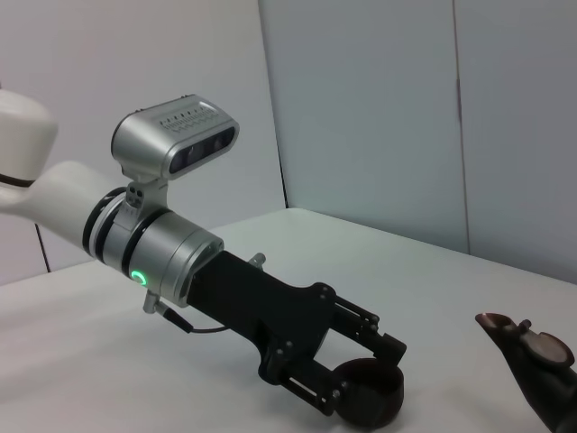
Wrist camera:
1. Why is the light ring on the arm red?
The light on the arm is actually green, not red.
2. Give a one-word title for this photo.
Robotics
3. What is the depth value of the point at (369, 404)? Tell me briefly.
34.2 centimetres from the camera.
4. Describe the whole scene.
A white and silver robot arm with a camera mounted on it reaches down over a white surface. Its black gripper is at a dark, rounded object, and part of another dark device shows at the right edge. Plain pale panels stand behind.
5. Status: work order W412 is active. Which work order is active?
The active work order is W412.
